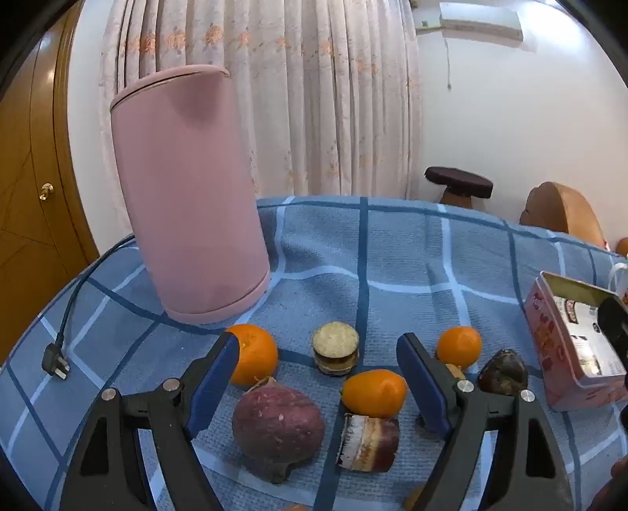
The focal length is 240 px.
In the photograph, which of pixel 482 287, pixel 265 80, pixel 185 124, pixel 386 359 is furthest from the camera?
pixel 265 80

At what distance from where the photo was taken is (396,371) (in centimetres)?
16.3

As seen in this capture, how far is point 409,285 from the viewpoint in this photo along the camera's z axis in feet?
0.805

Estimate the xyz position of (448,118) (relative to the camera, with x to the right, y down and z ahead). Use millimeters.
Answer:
(1318, -1509, 1775)

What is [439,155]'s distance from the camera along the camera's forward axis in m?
2.063

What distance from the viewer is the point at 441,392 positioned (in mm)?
67

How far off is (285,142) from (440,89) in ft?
6.307

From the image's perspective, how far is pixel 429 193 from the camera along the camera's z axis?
90.31 inches

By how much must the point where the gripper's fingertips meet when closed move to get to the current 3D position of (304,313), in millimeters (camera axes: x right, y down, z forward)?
(-10, 5, 92)

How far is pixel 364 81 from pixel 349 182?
73.1cm

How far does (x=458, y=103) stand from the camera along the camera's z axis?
1613mm

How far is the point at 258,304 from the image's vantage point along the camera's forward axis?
23.3 centimetres

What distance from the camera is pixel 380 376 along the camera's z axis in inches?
5.20

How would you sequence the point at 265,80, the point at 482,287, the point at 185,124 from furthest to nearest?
the point at 265,80, the point at 482,287, the point at 185,124

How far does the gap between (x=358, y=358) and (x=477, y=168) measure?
254.3 cm

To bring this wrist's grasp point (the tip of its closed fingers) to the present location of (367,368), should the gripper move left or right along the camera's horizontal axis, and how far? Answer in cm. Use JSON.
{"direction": "right", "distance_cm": 4.0}

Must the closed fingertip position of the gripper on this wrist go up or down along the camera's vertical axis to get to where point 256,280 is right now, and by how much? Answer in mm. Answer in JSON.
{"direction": "up", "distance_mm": 25}

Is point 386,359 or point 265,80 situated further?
point 265,80

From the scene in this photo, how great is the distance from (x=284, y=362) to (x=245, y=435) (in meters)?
0.083

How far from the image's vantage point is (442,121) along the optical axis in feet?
6.021

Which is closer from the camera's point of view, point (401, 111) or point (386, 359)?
point (386, 359)

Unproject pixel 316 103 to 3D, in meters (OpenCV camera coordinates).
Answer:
(0.005, -0.869, 1.044)

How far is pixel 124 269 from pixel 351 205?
0.338 m

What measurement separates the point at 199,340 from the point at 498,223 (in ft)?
1.257

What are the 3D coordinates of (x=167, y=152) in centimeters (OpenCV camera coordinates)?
(-10.7, -8.5, 13.5)

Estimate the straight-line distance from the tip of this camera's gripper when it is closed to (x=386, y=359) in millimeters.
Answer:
78
